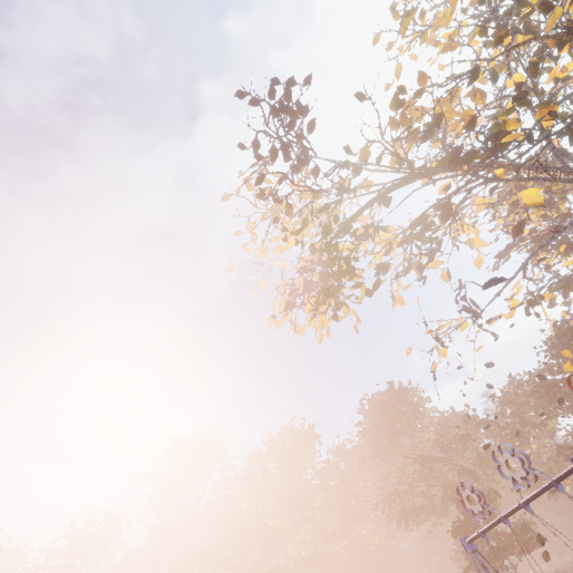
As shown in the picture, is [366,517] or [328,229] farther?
[366,517]

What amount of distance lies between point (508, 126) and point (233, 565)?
57.7 m

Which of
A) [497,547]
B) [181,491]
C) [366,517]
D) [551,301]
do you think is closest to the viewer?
[497,547]

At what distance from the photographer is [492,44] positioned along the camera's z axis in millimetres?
18858

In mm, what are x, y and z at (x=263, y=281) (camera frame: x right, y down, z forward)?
(-1551, -241, 22752)

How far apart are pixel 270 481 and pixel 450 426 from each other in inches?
1282

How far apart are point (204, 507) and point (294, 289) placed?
69.4 metres

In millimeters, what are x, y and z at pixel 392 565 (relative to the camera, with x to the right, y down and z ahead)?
(21818, 58089, 72383)

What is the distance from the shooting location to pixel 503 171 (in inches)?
634

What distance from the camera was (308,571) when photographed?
49990mm

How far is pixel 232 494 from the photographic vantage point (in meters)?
59.8

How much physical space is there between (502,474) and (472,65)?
2157 cm

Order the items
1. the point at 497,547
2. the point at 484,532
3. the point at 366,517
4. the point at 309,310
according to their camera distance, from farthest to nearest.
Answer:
1. the point at 366,517
2. the point at 497,547
3. the point at 309,310
4. the point at 484,532

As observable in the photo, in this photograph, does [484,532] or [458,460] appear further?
[458,460]

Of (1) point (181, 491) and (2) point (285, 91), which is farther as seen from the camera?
(1) point (181, 491)

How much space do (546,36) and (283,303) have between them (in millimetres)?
16445

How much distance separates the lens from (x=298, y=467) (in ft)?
212

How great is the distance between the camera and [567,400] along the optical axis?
43.7m

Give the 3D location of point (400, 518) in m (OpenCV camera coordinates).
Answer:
(13.45, 27.80, 41.98)

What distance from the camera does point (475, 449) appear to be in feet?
146

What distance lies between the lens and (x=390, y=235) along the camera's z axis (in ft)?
73.9

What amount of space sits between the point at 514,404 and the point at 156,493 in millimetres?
59242

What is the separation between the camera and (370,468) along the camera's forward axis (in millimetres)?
74483
